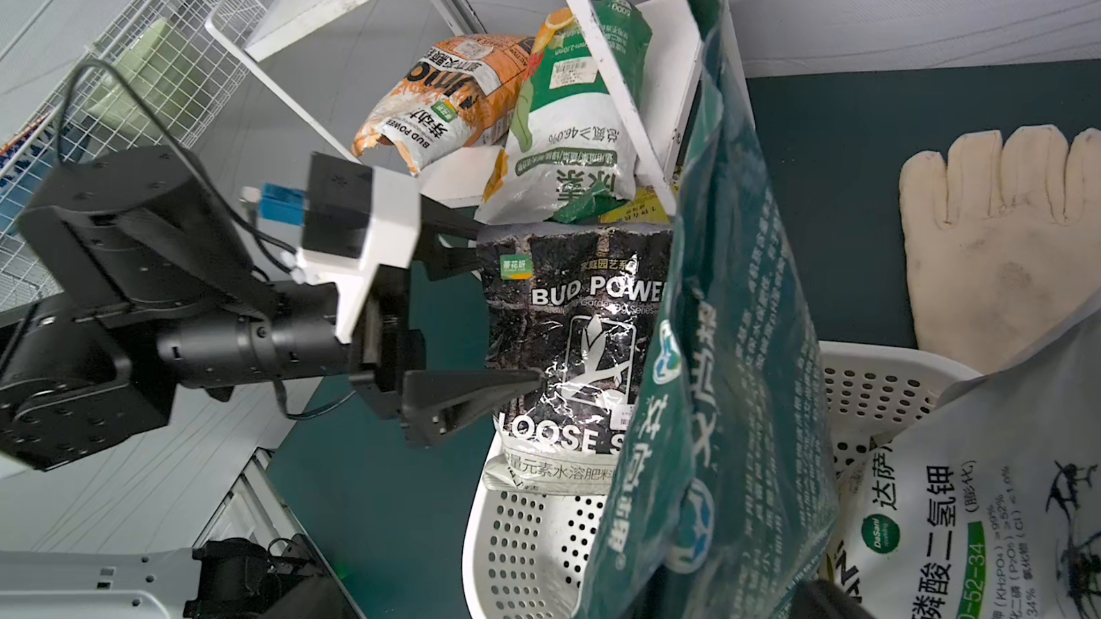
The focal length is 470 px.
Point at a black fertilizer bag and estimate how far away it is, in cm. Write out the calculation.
Pixel: (579, 340)
Opposite edges: (574, 231), (574, 494)
Apparent span = 494 - 231 = 263 px
Real span: about 15.8 cm
Distance = focal length * real span / apparent span = 470 * 15.8 / 263 = 28.2 cm
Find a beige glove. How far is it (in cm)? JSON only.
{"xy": [1017, 238], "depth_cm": 35.5}
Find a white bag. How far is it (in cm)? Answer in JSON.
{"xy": [1067, 549], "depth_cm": 16.5}
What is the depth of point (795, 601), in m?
0.094
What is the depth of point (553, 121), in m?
0.347
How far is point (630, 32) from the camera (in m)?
0.351
